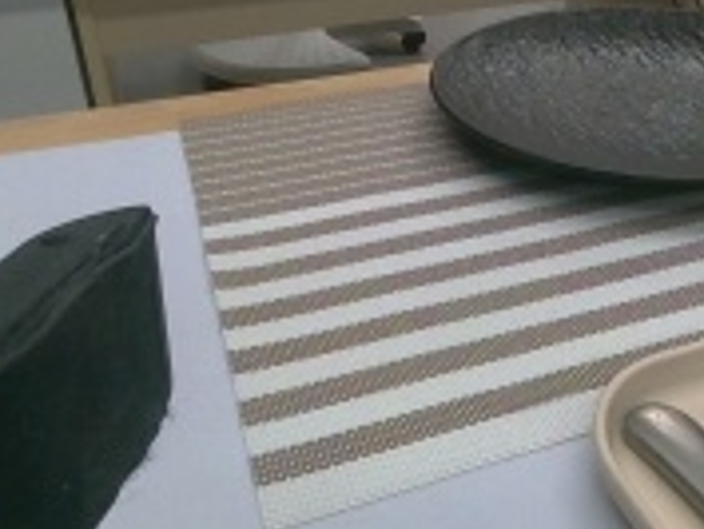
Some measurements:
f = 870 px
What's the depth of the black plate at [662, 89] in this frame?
0.401 meters
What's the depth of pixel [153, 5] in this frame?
1.390 meters
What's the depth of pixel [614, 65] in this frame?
0.422 meters
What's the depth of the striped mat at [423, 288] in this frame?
0.292 meters
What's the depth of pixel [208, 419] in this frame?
0.249 meters
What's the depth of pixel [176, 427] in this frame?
0.247 meters
